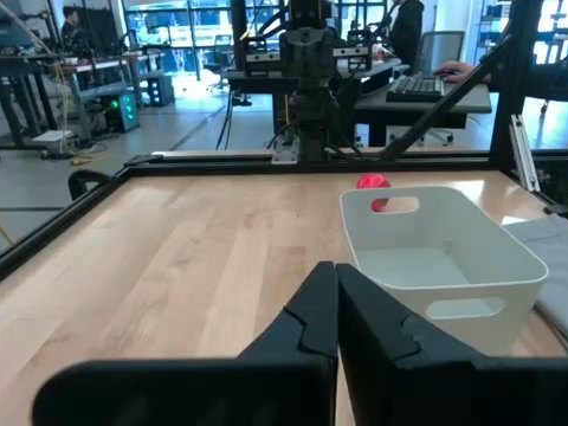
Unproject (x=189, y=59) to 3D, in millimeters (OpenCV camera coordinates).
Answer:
(-1099, -1805, 4577)

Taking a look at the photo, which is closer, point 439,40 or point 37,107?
point 439,40

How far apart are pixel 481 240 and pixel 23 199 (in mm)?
3253

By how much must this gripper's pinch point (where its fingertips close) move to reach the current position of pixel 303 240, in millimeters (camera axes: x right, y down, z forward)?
(11, 16, 396)

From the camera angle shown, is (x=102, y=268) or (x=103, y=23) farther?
(x=103, y=23)

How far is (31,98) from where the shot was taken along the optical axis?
3762mm

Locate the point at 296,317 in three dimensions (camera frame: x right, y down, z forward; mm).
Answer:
(2, 20, 72)

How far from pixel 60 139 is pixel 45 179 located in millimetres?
582

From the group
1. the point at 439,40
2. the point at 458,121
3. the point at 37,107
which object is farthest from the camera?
the point at 37,107

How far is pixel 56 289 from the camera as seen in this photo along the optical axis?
1.425ft

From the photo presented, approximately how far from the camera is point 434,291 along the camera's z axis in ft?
0.90

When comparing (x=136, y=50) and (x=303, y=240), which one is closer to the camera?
(x=303, y=240)

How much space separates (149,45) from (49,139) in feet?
4.90

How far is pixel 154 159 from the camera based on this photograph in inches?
32.29

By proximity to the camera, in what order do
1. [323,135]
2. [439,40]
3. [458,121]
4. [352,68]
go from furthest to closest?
[439,40], [458,121], [323,135], [352,68]

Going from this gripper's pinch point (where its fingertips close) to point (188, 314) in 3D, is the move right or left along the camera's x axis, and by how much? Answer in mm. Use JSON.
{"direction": "left", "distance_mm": 110}

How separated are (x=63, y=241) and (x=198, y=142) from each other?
316.0 cm

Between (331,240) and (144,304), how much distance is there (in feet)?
0.78

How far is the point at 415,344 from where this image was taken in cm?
6.1

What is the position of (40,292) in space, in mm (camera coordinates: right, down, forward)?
(-267, 88, 431)

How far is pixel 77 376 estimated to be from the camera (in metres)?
0.04

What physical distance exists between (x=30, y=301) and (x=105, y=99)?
4.18 m

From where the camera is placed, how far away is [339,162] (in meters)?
0.74

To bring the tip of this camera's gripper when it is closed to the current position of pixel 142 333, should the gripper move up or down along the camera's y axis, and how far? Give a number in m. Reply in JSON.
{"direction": "down", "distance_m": 0.093}

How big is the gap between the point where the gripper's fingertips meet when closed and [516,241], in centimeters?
27.5

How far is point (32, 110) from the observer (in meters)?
3.78

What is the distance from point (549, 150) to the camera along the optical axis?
2.444 feet
